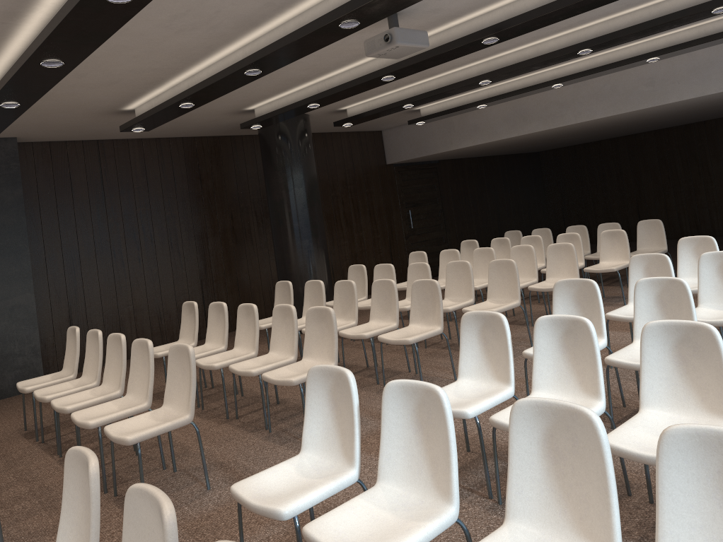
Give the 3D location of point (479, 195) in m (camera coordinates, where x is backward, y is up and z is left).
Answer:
(-14.23, 1.74, -2.74)

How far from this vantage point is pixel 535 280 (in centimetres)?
772

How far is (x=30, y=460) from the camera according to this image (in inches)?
209

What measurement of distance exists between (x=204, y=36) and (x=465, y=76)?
3.67 m

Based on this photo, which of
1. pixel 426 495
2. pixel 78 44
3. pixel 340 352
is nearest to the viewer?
pixel 426 495

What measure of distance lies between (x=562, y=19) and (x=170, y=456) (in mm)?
4557

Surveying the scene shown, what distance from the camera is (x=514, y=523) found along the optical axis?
2310 mm

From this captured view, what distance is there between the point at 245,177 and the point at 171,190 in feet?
4.30

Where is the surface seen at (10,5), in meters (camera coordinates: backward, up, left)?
(-3.54, 1.59, 2.12)

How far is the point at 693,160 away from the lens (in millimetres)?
13065

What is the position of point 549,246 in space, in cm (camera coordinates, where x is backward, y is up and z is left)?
(-756, 30, -228)

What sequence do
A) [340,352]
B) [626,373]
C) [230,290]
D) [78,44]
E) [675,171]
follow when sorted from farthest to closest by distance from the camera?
[675,171], [230,290], [340,352], [626,373], [78,44]

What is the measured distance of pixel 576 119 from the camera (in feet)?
29.9

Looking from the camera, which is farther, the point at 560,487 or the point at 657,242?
the point at 657,242

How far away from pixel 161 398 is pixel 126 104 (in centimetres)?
317

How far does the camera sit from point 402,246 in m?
12.6

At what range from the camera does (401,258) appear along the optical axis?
12.5 meters

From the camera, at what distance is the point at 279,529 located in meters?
3.57

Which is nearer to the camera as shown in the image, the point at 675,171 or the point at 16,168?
the point at 16,168

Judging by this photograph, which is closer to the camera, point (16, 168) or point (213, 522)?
point (213, 522)

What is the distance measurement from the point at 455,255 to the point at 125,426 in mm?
5495

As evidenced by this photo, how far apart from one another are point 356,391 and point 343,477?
363mm

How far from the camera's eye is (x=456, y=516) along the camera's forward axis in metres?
2.49
